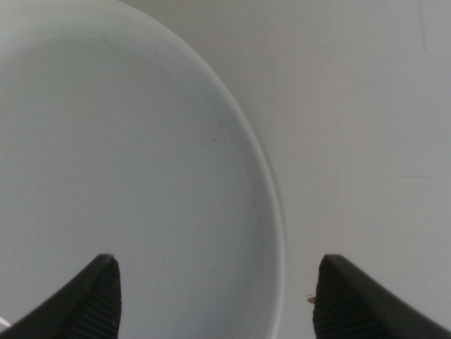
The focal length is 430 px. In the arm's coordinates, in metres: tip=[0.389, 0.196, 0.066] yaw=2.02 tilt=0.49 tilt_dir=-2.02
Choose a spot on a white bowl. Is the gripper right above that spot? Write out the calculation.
White bowl: at (76, 148)
Going straight down, the gripper lands at: (250, 259)
Error right in the image ≈ -0.072 m
Error up in the image ≈ 0.044 m
Image right, in the arm's axes = (cos(yaw), sin(yaw)) = (cos(2.02), sin(2.02)) = (-0.434, 0.901)
Image up, in the arm's axes = (-sin(yaw), cos(yaw)) = (-0.901, -0.434)
Move = error right * image right + error up * image up = -0.072 * (-0.434, 0.901) + 0.044 * (-0.901, -0.434) = (-0.008, -0.084) m
New position = tip + move = (0.389, 0.196) + (-0.008, -0.084) = (0.381, 0.112) m
Length of the move = sqrt((-0.008)^2 + (-0.084)^2) = 0.084 m
Lined up (within 0.02 m)? 0.084 >= 0.02, so no
